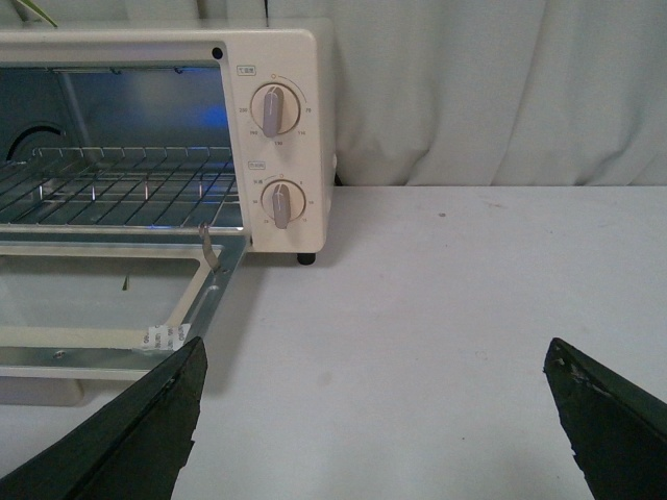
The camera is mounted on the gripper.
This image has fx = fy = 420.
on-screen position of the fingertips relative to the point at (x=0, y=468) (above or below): above
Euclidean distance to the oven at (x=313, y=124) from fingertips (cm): 23.7
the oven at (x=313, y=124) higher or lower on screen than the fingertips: higher
